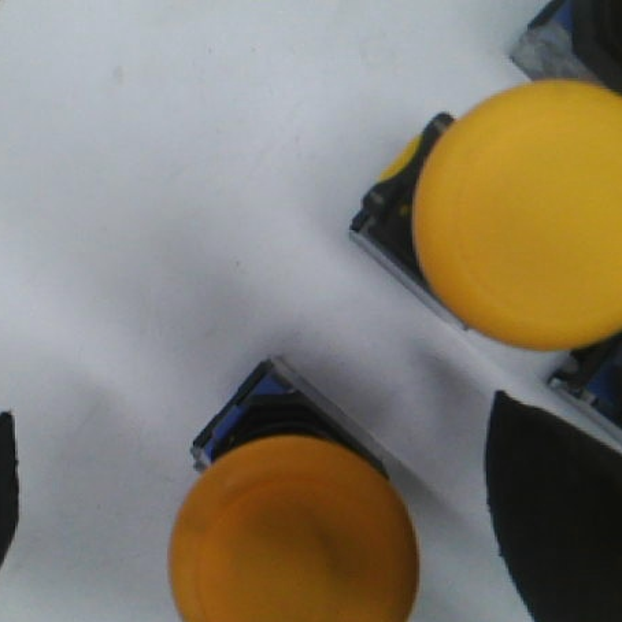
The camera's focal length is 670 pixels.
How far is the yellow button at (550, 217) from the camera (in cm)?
9.8
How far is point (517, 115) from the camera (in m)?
0.097
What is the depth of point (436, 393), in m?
0.174
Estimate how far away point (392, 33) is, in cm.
17.0
